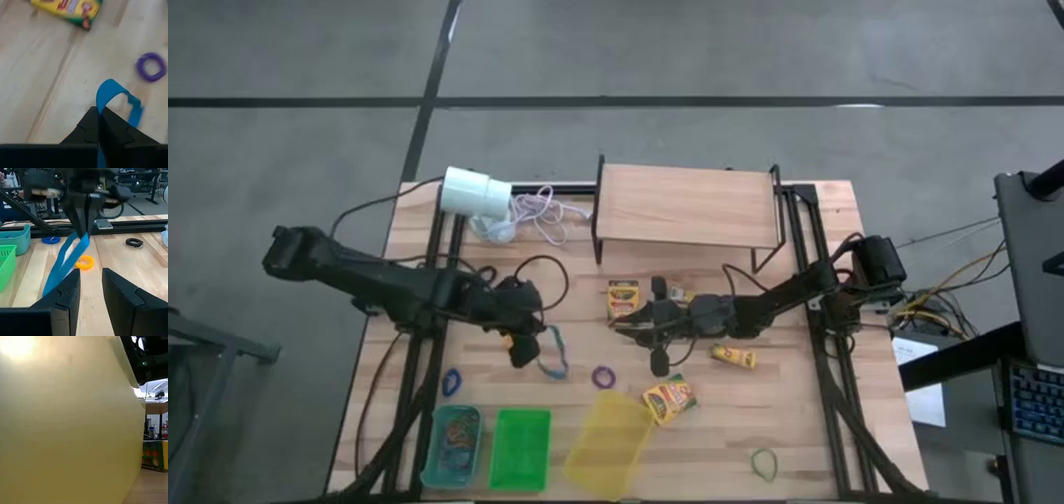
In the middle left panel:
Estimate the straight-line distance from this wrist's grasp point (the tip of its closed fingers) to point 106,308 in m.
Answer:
0.18

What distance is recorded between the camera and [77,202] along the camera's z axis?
0.782 ft

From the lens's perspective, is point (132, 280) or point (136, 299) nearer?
point (136, 299)

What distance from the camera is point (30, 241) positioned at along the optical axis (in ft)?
1.50

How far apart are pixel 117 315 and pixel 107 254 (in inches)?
13.58

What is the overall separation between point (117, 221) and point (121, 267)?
0.893ft

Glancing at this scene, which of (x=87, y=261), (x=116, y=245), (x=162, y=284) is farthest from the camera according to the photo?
(x=116, y=245)

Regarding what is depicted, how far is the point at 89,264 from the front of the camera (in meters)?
0.37

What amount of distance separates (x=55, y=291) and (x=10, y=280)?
30.6cm

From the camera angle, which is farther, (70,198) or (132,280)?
(132,280)

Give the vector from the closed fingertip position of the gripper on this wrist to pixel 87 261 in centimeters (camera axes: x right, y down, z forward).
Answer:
(0.1, 0.6, 27.8)

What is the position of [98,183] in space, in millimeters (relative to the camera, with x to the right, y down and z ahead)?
(24, -115, 255)

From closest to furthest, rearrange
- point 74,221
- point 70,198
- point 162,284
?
point 70,198
point 74,221
point 162,284

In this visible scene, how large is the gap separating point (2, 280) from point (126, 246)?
1.119 ft

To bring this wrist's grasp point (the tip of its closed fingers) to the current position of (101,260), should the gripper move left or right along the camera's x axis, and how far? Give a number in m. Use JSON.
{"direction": "right", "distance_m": 0.038}

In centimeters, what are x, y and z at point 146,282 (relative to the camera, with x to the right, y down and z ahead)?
(13.2, 6.5, 32.1)

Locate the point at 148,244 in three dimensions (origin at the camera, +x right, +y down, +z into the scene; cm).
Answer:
(19.6, -2.4, 46.8)

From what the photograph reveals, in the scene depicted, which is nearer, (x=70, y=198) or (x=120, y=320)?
(x=120, y=320)

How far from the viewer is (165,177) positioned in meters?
4.17

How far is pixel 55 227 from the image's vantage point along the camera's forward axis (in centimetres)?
51.3

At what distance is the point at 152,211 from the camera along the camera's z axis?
3323 millimetres

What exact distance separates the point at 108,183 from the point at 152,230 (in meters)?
0.35

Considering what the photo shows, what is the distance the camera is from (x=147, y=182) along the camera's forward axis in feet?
12.84

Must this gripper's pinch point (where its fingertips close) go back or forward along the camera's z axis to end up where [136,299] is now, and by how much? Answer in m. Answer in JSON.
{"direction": "back", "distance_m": 0.045}

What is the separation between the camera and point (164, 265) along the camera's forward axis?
371 mm

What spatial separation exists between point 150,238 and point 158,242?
0.03m

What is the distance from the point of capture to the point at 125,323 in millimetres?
70
